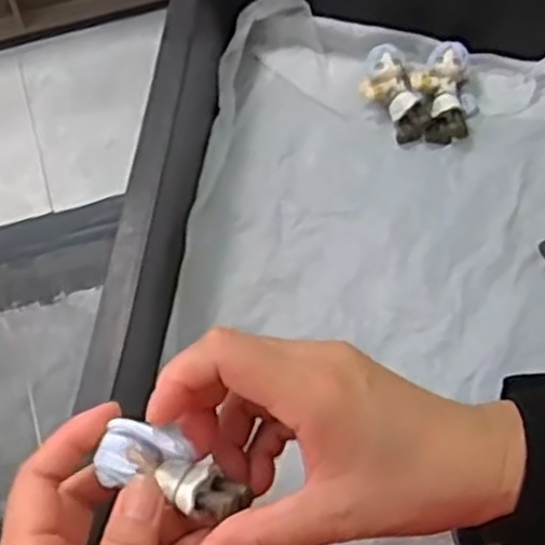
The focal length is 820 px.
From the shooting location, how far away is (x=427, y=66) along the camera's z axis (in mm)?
537

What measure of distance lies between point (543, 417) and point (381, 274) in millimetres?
184

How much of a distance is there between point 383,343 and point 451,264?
62mm

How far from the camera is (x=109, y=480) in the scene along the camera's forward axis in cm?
31.0

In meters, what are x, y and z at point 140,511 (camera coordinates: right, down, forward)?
(-0.049, 0.088, 0.296)

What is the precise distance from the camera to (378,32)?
21.60 inches

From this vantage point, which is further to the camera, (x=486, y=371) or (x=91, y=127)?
(x=91, y=127)

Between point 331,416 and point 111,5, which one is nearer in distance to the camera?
point 331,416

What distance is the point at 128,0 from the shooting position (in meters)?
0.591

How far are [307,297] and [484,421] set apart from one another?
0.630 ft

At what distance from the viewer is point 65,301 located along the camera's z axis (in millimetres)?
496

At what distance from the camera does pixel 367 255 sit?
1.602ft

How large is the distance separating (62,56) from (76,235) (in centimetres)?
13.9

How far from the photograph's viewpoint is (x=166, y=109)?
448mm

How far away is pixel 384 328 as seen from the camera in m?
0.472

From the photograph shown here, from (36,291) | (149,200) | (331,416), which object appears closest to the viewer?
(331,416)

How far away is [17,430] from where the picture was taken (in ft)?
1.491

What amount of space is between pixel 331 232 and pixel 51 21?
24.6cm

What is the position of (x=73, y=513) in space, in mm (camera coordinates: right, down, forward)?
(-79, 96, 320)

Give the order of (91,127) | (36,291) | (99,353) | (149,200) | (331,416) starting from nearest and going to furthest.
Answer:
(331,416)
(99,353)
(149,200)
(36,291)
(91,127)

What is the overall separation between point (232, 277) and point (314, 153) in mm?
104

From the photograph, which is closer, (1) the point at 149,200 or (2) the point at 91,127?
(1) the point at 149,200

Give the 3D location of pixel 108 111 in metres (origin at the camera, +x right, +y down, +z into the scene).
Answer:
(-0.106, -0.101, 0.561)
